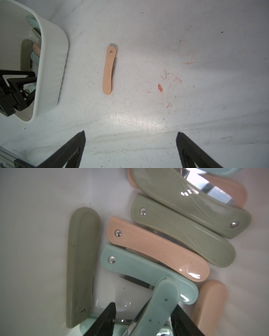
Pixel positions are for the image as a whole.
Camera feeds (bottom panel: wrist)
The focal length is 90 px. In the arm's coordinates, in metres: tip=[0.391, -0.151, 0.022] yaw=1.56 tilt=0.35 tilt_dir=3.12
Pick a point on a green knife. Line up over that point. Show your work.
Green knife: pixel (82, 262)
Where the gripper would land: (139, 304)
Offset right in the picture ≈ -0.047 m
Offset up in the picture ≈ 0.043 m
Picture right, in the arm's axes = (cos(yaw), sin(yaw)) = (cos(1.56), sin(1.56)) = (0.011, 1.000)
Picture up, in the arm's axes = (-sin(yaw), cos(yaw)) = (-1.000, 0.011)
Move = offset right · picture right + offset up · picture up = -0.047 · (0.011, 1.000) + 0.043 · (-1.000, 0.011) = (-0.044, -0.047) m
New position = tip + move = (0.391, -0.151) + (-0.044, -0.047) = (0.347, -0.198) m
Distance to move = √((-0.044)² + (-0.047)²) = 0.064 m
Lined up to begin with (within 0.02 m)? 0.064 ≥ 0.02, so no
